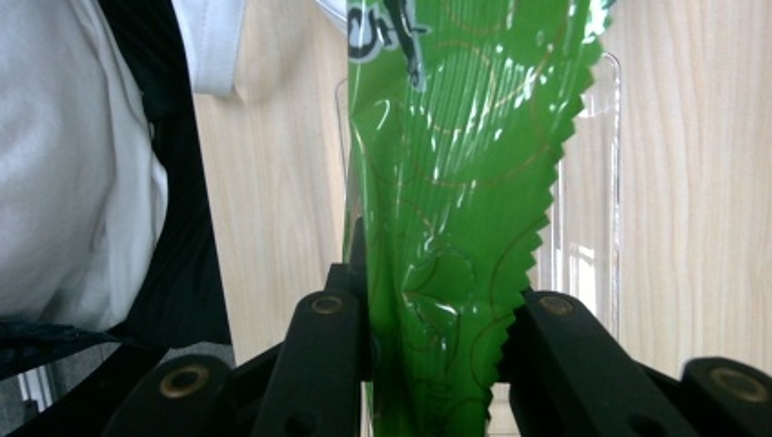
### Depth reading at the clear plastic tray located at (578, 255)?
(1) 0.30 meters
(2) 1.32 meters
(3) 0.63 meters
1

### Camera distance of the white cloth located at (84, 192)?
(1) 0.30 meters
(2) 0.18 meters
1

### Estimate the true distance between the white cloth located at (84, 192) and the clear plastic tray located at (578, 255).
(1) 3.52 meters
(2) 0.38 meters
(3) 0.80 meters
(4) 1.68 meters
2

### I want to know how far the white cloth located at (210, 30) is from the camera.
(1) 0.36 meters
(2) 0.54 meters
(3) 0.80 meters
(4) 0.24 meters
4

